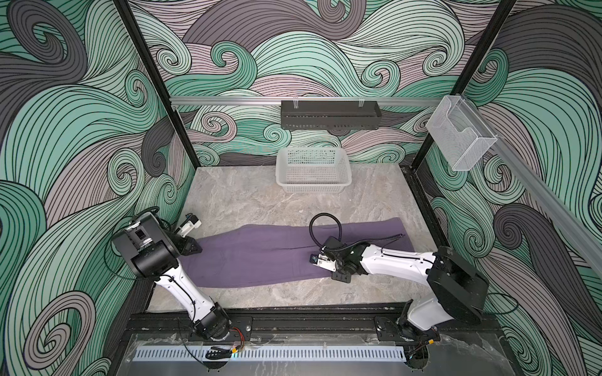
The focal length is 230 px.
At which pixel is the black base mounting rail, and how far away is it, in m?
(143, 329), 0.759 m
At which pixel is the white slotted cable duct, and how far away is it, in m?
(363, 356), 0.704 m
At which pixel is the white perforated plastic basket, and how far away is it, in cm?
(298, 169), 121.9 cm
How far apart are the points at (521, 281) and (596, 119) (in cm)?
47.6
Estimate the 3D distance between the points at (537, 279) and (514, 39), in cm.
72.7
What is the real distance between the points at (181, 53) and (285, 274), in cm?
91.2
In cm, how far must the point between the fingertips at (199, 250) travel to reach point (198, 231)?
9.6
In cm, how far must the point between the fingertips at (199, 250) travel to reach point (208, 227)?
11.2
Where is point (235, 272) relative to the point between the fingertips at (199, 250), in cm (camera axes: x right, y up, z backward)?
16.0, -7.0, 5.2
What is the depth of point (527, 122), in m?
0.671
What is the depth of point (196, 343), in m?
0.722
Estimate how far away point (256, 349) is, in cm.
71.4
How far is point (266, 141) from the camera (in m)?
1.165
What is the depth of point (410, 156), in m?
1.233
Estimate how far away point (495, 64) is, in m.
0.775
